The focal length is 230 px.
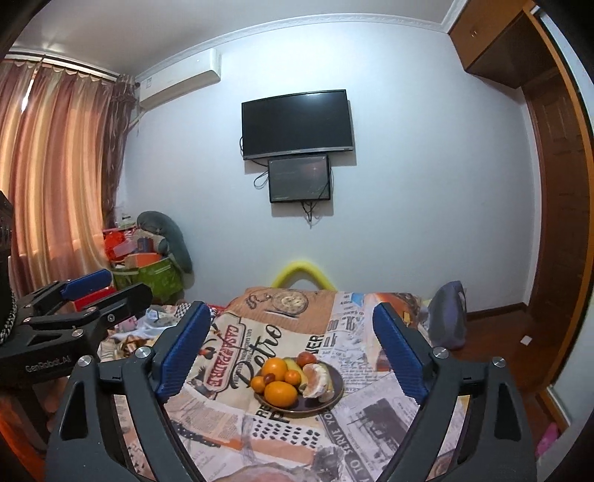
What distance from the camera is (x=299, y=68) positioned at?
131.3cm

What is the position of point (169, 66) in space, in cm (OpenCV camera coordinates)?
(-105.2, -156.9, 134.1)

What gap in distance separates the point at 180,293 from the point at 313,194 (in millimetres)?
1406

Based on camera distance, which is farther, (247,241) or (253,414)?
(247,241)

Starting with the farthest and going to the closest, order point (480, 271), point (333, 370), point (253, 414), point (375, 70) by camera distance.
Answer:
point (480, 271)
point (375, 70)
point (333, 370)
point (253, 414)

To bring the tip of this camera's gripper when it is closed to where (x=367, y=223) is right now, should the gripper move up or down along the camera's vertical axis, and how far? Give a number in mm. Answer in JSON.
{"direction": "up", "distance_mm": 187}

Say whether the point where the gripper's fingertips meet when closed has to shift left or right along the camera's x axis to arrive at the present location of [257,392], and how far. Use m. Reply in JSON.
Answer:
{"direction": "left", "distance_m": 0.067}

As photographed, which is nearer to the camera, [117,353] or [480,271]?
[117,353]

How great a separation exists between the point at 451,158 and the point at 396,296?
118.1 cm

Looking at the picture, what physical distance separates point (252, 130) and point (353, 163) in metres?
0.71

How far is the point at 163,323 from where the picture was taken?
0.80m

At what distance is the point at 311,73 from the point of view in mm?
1308

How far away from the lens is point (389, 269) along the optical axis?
1.48 m

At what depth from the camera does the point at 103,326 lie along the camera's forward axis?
3.59 inches

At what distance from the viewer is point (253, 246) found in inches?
64.62

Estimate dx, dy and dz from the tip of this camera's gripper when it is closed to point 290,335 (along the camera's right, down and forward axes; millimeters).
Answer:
(2, 237, 533)

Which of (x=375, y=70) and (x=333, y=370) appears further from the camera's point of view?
(x=375, y=70)

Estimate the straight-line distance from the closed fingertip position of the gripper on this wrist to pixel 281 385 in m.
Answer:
0.35

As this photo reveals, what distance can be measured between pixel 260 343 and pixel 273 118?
1.35 m

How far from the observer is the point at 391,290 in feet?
4.92

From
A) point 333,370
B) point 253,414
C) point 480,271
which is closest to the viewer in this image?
point 253,414

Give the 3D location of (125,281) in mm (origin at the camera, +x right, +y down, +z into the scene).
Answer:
(-1241, 269, 1396)

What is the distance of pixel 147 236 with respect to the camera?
153.2cm

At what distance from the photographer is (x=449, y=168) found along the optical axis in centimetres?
124.7

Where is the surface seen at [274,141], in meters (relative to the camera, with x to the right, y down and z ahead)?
(-0.098, -0.685, 1.391)

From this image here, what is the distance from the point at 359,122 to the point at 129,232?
2034mm

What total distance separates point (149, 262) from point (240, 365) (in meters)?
1.31
